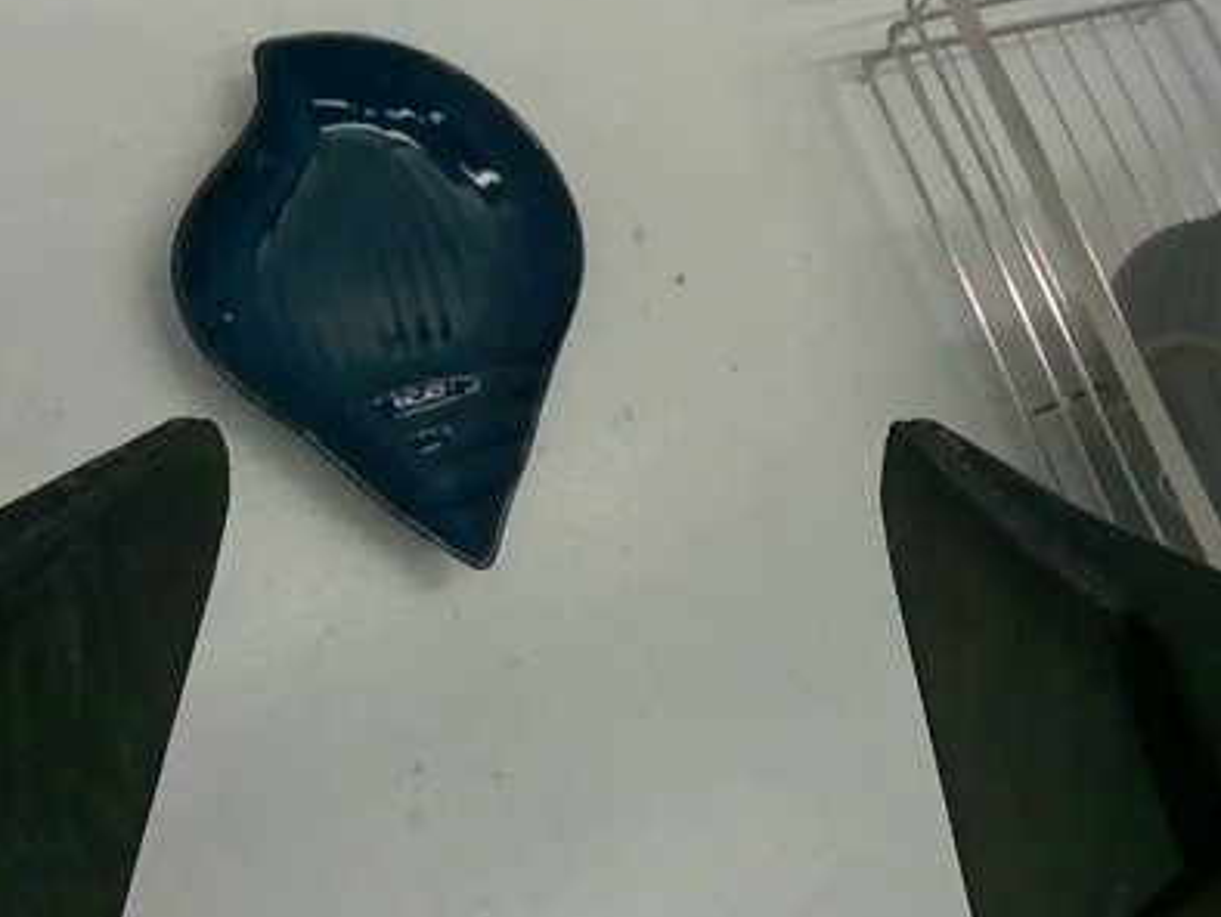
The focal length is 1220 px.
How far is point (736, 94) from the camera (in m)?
0.60
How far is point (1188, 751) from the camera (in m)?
0.07
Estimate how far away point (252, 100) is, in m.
0.49
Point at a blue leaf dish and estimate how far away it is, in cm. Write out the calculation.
Position in the image: (379, 249)
Opposite edges: (194, 200), (556, 355)
Size in the image = √((556 - 194)² + (355 - 200)²) = 394 px
Physical size ≈ 14.4 cm
Distance = focal length · physical size / size in the image = 1220 · 14.4 / 394 = 44.6 cm
